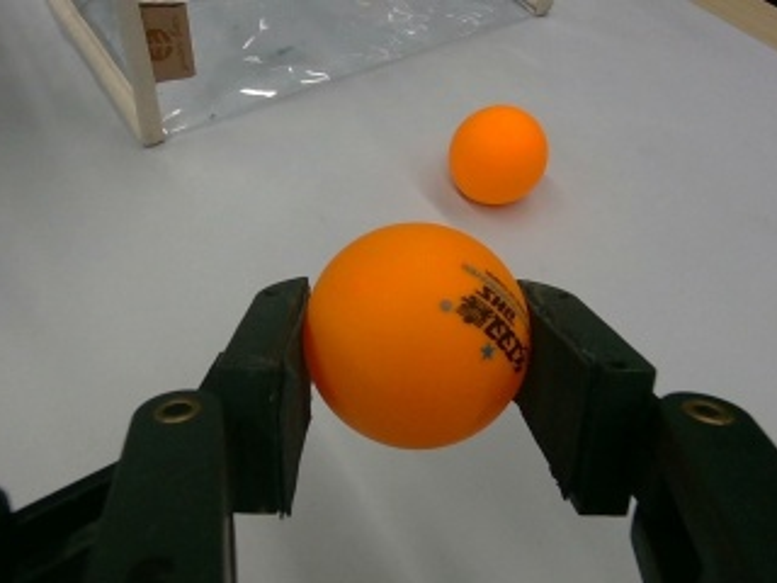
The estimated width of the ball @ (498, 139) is 0.038 meters.
